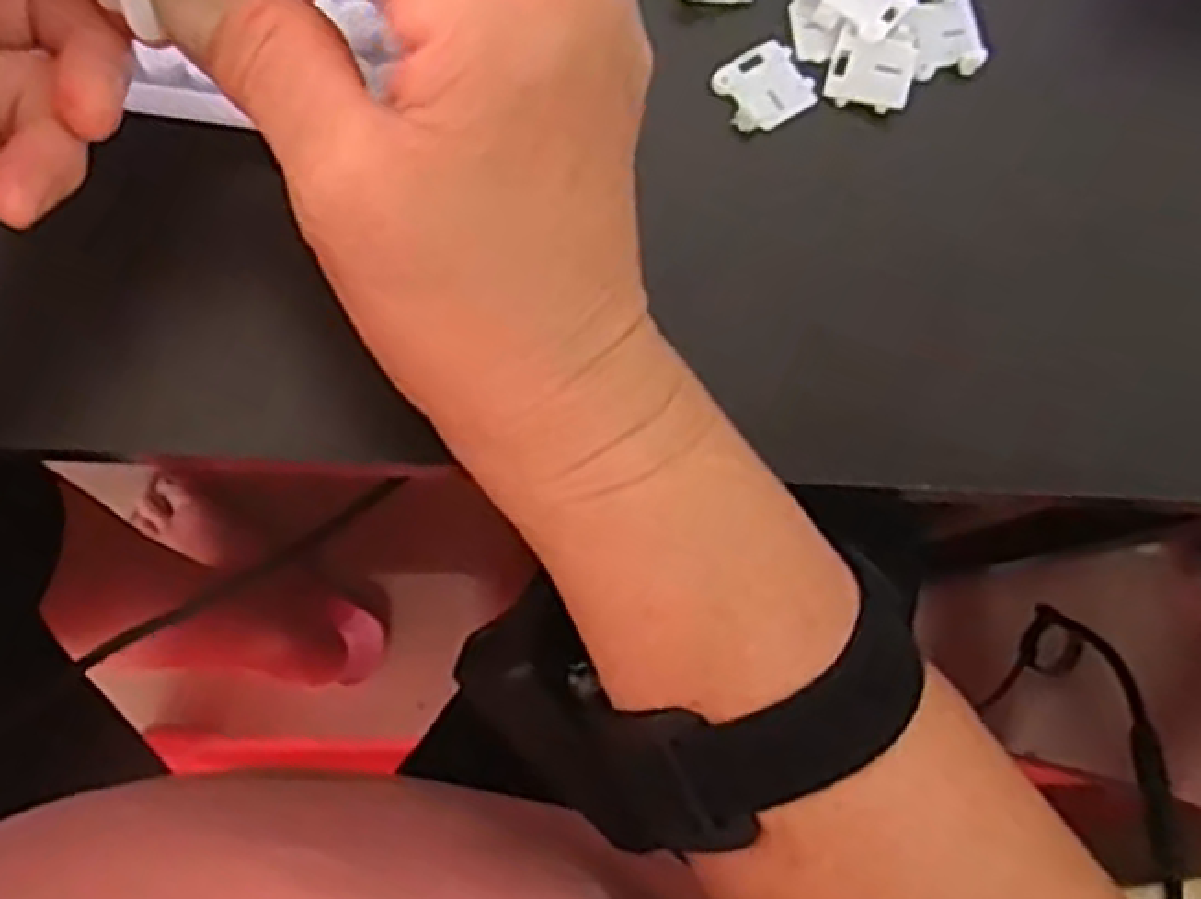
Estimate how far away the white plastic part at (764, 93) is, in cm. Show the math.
Edges: (733, 126), (812, 79)
Physical size ≈ 2.3 cm
Apparent size = √((812 − 733)² + (126 − 79)²) = 92 px
Focal length ≈ 1160 px
Distance = focal length × physical size ÷ apparent size = 1160 × 2.3 ÷ 92 = 29.0 cm
